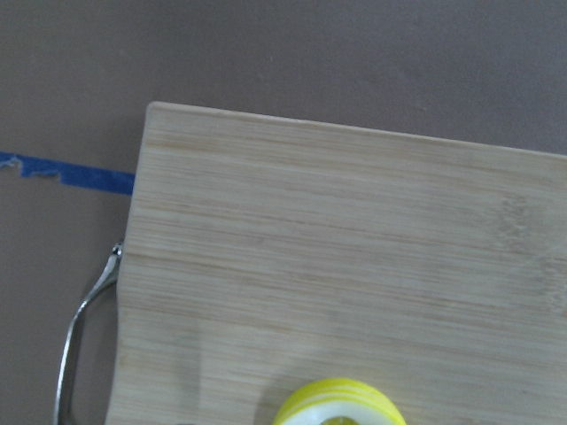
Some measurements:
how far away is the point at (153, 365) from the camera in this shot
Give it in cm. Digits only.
17.4
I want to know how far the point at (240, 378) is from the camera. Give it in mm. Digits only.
173
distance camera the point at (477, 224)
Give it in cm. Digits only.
17.4
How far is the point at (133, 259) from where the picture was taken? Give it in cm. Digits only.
17.6
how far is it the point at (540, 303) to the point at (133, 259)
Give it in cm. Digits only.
17.4
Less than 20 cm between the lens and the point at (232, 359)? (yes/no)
Yes.
